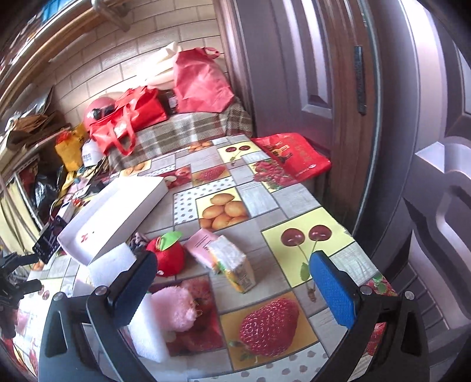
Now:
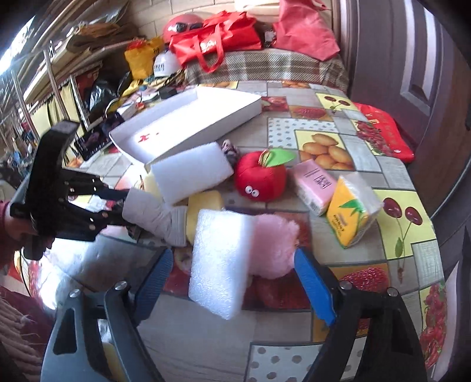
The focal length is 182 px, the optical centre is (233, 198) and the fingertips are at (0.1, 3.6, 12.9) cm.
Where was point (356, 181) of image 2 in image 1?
[221, 245]
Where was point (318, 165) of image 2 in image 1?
[208, 231]
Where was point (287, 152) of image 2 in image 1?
[175, 233]
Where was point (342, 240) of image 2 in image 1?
[236, 288]
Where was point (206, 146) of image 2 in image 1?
[119, 246]
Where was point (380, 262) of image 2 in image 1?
[284, 293]
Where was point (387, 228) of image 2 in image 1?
[287, 259]
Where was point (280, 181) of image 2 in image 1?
[177, 257]
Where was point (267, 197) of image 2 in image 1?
[172, 272]
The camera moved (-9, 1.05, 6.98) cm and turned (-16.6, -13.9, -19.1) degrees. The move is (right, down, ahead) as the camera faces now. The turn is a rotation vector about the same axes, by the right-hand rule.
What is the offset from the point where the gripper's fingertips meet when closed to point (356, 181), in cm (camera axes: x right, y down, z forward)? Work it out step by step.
Match in image 1: (221, 245)
Lens distortion: too large to triangulate
Estimated depth ≈ 14.5 cm
Right of the camera ≈ 11.8 cm
Down from the camera ≈ -1.7 cm
Offset = (right, down, depth) − fingertips = (11.8, -1.7, 14.5) − (0.1, 3.6, 12.9) = (11.7, -5.3, 1.6) cm
Would the fingertips close on that exact spot? no
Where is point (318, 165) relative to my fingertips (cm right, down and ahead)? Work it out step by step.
Match in image 1: (208, 231)
Lens distortion: too large to triangulate
Estimated depth ≈ 22.9 cm
Right of the camera ≈ 11.7 cm
Down from the camera ≈ -4.6 cm
Offset = (right, down, depth) − fingertips = (11.7, -4.6, 22.9) − (0.1, 3.6, 12.9) = (11.6, -8.2, 10.0) cm
Would the fingertips close on that exact spot? no
